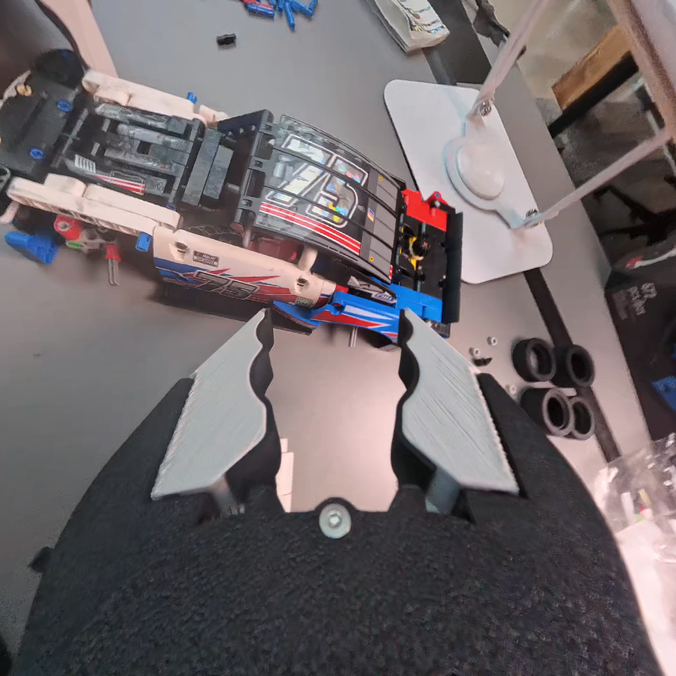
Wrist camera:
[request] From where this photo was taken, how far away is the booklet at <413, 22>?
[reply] 298 millimetres
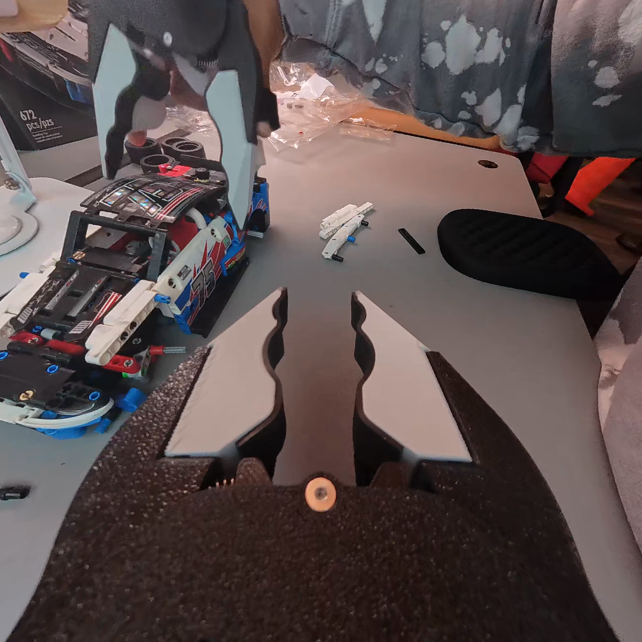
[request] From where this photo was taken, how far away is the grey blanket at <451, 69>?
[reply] 247 millimetres
